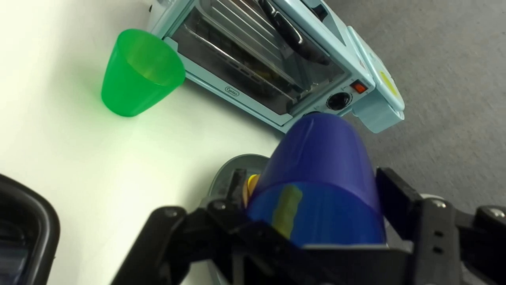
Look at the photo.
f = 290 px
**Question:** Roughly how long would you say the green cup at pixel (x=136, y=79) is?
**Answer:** 0.099 m

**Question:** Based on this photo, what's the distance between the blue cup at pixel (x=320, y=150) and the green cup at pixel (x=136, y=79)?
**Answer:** 0.227 m

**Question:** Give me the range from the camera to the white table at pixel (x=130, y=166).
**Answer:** 0.317 m

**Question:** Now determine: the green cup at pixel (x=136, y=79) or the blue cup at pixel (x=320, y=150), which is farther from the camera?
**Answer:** The green cup

